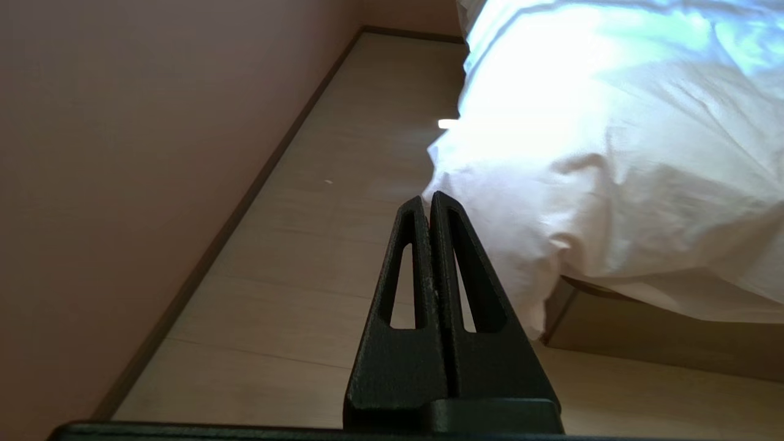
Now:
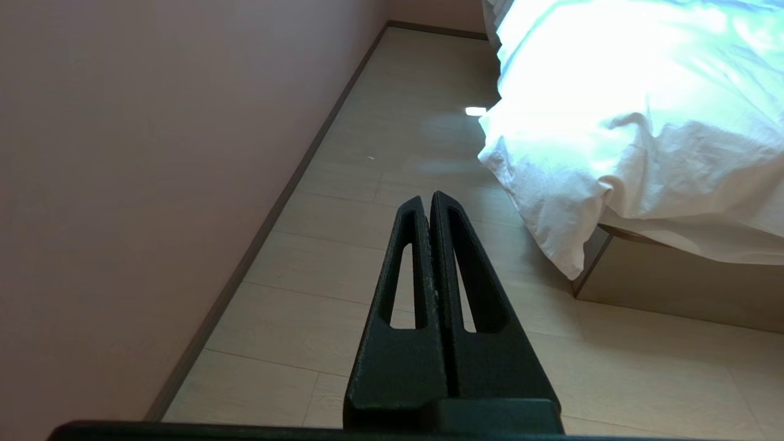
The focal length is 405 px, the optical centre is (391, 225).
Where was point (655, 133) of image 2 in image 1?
[619, 179]
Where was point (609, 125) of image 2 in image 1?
[562, 168]
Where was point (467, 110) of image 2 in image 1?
[439, 123]
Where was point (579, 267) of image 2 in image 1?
[539, 328]
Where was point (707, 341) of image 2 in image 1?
[696, 395]
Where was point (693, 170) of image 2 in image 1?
[665, 224]
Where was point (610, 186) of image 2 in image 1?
[565, 244]
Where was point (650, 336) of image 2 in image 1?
[630, 391]
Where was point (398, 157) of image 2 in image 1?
[359, 179]
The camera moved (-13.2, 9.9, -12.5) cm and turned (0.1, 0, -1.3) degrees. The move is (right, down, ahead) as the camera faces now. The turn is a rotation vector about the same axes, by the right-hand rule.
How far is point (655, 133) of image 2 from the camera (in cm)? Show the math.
Same point in image 1: (619, 179)
Lens distortion: small
With the camera's turn undone = (619, 179) rotated by (-0.1, 0, 1.3) degrees = (620, 185)
Shift in y = 185 - 133 = 52 px
Pixels from centre = 185 - 225 = -40 px
Depth = (focal length * move down - pixels from centre * move ahead) / shift = (405 * 9.9 - (-40) * (-12.5)) / 52 = (4009.5 - 500) / 52 = 3509.5 / 52 = 67.5 cm
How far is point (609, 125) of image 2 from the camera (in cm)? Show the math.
Same point in image 1: (562, 168)
Lens distortion: small
With the camera's turn undone = (562, 168) rotated by (-0.1, 0, 1.3) degrees = (563, 173)
Shift in y = 173 - 125 = 48 px
Pixels from centre = 173 - 225 = -52 px
Depth = (focal length * move down - pixels from centre * move ahead) / shift = (405 * 9.9 - (-52) * (-12.5)) / 48 = (4009.5 - 650) / 48 = 3359.5 / 48 = 70.0 cm
